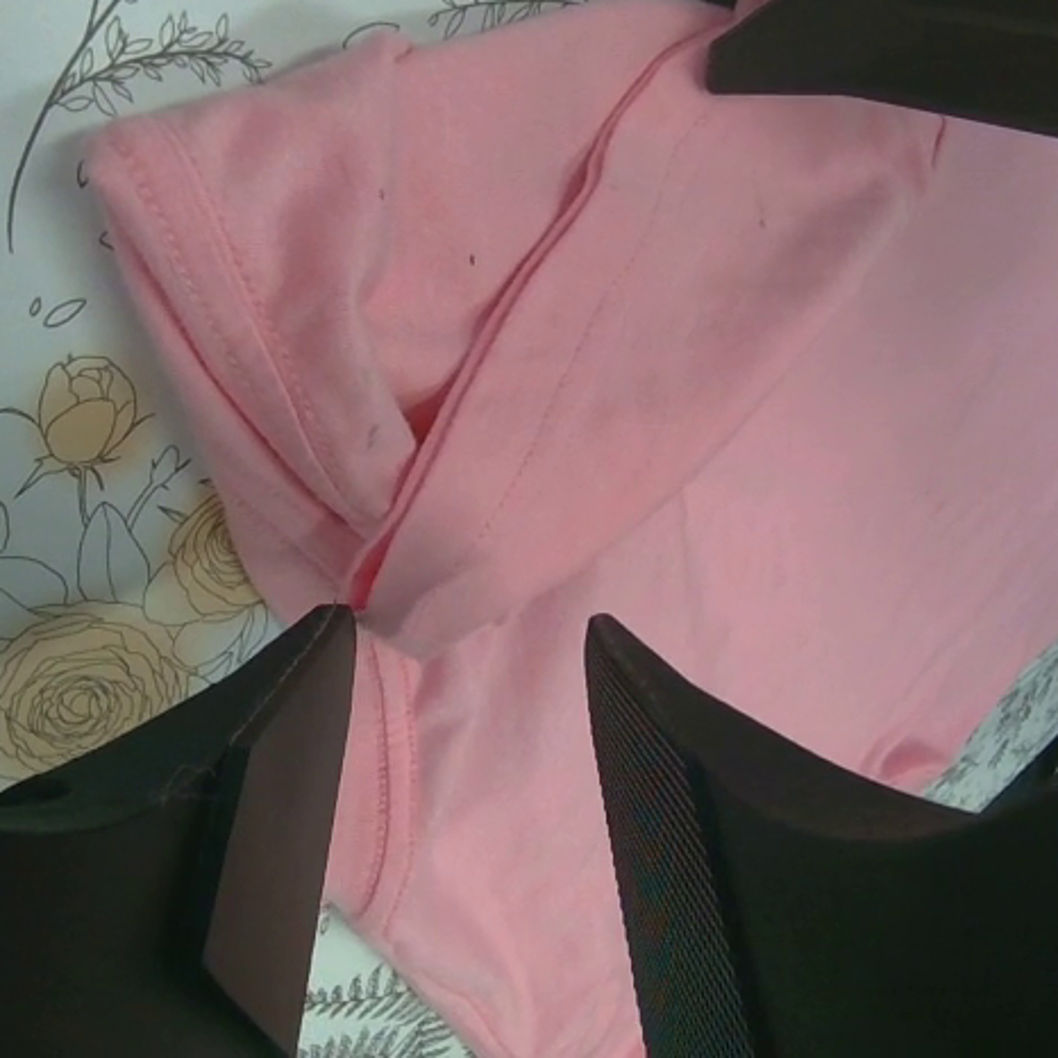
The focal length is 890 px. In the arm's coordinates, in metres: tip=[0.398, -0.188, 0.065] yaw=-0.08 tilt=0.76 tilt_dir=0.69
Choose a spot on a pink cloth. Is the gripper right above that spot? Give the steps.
Pink cloth: pixel (546, 337)
Going straight down, the gripper lands at: (418, 597)
Gap right in the image ~ 0.037 m
Gap up in the image ~ 0.041 m
Image right, in the arm's axes = (cos(yaw), sin(yaw)) = (cos(-0.08), sin(-0.08)) = (0.997, -0.080)
Image up, in the arm's axes = (-sin(yaw), cos(yaw)) = (0.080, 0.997)
Move = gap right * image right + gap up * image up = 0.037 * (0.997, -0.080) + 0.041 * (0.080, 0.997) = (0.040, 0.038) m
New position = tip + move = (0.398, -0.188) + (0.040, 0.038) = (0.438, -0.150) m
Length of the move = sqrt(0.040**2 + 0.038**2) = 0.055 m
Lined up (within 0.02 m)? 0.055 >= 0.02, so no
